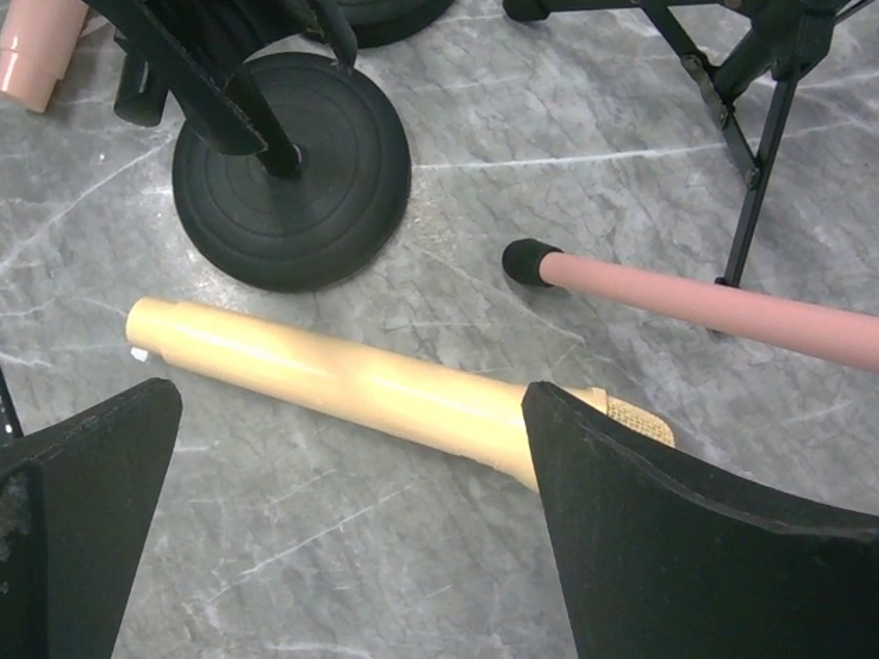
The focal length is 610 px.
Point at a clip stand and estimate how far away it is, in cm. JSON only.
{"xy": [760, 53], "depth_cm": 21.9}
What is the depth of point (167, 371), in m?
0.29
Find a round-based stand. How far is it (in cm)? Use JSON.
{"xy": [290, 231], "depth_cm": 27.6}
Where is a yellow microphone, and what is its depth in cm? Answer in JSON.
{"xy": [447, 407], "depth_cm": 24.2}
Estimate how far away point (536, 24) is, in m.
0.29
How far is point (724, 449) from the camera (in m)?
0.26
